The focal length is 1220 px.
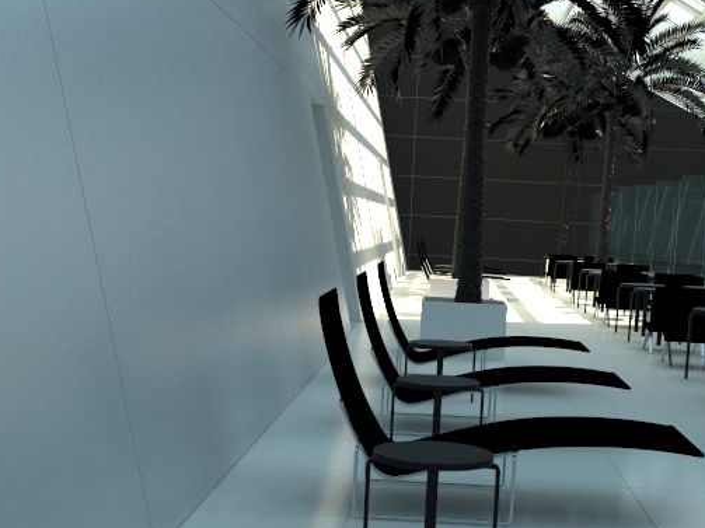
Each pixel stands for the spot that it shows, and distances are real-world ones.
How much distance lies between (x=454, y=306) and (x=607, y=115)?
575 inches

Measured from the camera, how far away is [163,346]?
20.8 ft

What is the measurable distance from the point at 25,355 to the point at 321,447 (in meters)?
4.09

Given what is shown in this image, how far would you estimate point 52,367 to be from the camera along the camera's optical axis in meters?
4.64

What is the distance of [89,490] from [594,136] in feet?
105

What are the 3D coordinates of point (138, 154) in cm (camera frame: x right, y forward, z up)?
(-113, 660, 57)

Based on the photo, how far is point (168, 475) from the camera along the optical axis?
19.6ft

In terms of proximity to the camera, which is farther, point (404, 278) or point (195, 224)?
point (404, 278)

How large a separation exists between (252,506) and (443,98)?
53.7 feet

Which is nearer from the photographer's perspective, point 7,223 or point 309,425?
point 7,223

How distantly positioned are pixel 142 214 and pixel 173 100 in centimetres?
152

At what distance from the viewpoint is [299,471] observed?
7.45 m

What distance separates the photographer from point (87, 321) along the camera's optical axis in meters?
5.17

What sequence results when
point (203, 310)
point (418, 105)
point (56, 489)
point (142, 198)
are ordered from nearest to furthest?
point (56, 489) → point (142, 198) → point (203, 310) → point (418, 105)

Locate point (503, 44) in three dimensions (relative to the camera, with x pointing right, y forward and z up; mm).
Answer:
(2533, 20751, 3635)

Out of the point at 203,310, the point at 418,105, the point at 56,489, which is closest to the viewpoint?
the point at 56,489

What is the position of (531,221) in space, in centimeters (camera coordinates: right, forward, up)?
(572, 3906, 132)

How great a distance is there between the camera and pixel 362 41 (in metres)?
35.0

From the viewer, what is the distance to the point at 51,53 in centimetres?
541

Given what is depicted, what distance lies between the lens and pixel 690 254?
22.3 meters

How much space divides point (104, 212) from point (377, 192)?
78.3ft

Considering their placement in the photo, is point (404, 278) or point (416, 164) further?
point (416, 164)

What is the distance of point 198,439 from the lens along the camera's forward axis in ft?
22.1
